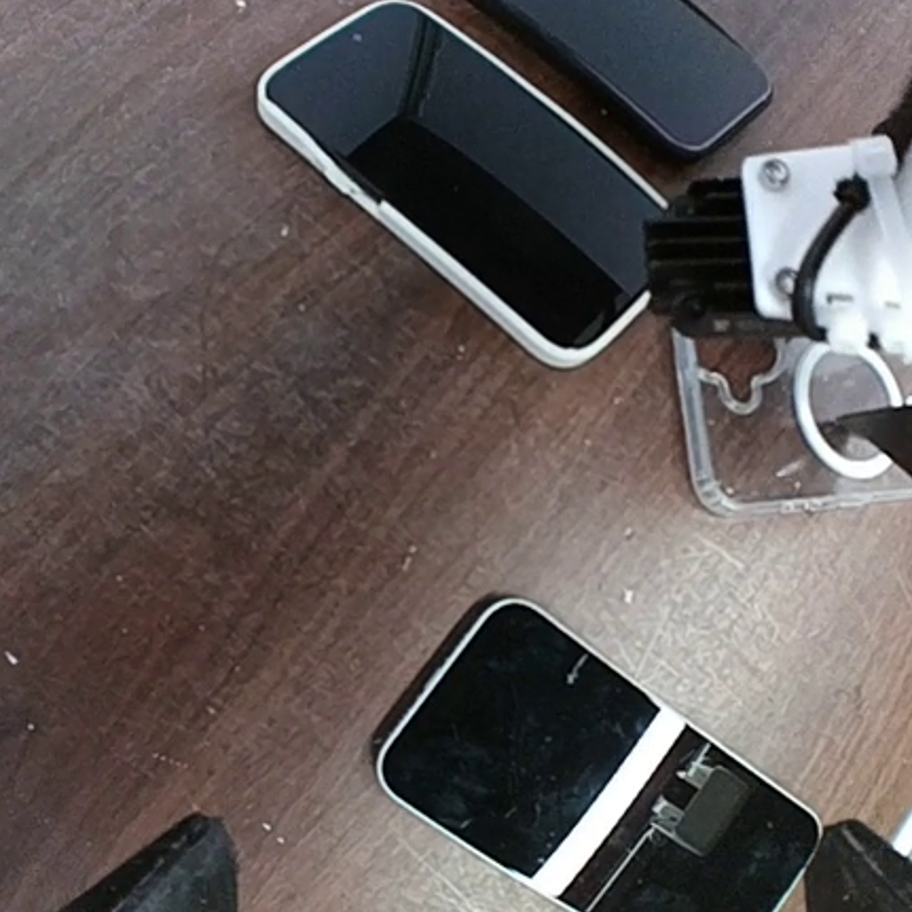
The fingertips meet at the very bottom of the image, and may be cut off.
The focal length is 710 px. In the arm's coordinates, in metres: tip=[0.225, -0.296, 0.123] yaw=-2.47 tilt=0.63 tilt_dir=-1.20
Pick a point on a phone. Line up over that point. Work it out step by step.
Phone: at (532, 754)
Going straight down, the gripper lands at: (443, 748)
Offset right in the image ≈ 0.026 m
Offset up in the image ≈ -0.003 m
Image right, in the arm's axes = (cos(yaw), sin(yaw)) = (cos(-2.47), sin(-2.47)) = (-0.783, -0.622)
Image up, in the arm's axes = (-sin(yaw), cos(yaw)) = (0.622, -0.783)
Move = offset right * image right + offset up * image up = 0.026 * (-0.783, -0.622) + (-0.003) * (0.622, -0.783) = (-0.022, -0.014) m
Goal = tip + move = (0.225, -0.296) + (-0.022, -0.014) = (0.203, -0.310) m
Length of the move = sqrt((-0.022)^2 + (-0.014)^2) = 0.026 m
Lined up before the move (within 0.02 m)? 0.026 >= 0.02, so no
